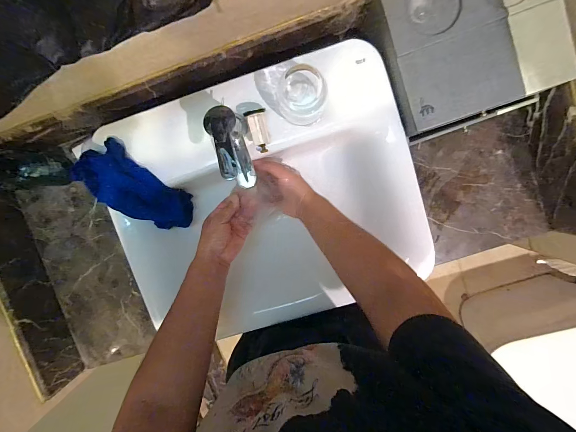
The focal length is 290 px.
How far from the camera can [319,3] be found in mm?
442

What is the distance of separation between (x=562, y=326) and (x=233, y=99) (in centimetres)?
135.9

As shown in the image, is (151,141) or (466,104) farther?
(151,141)

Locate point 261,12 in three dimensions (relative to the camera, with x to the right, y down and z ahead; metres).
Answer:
(-0.039, -0.303, 0.425)

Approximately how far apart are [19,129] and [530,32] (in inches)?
33.33

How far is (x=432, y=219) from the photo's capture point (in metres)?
0.591

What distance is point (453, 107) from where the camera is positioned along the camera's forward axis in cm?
44.6

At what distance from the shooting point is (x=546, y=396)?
1119mm

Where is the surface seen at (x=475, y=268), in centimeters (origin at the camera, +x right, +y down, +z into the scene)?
(82.0, 22.8, 124.5)

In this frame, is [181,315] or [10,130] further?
[10,130]

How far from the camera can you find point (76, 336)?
0.660 m

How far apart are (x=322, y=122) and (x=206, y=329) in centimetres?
38.7

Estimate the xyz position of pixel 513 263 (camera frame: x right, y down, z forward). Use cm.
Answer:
(92.4, 19.3, 117.0)

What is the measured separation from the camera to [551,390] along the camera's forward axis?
110.8cm

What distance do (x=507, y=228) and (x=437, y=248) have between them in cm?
14.1

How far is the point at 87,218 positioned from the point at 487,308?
4.881 ft

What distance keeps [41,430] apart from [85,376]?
0.108 m

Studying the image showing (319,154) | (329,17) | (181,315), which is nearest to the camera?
(181,315)

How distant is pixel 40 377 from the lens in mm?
577

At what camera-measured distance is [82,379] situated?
64.5 cm

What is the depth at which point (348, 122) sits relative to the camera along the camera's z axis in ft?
1.650

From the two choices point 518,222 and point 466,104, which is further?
point 518,222

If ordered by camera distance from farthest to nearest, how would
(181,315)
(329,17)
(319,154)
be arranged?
1. (319,154)
2. (329,17)
3. (181,315)
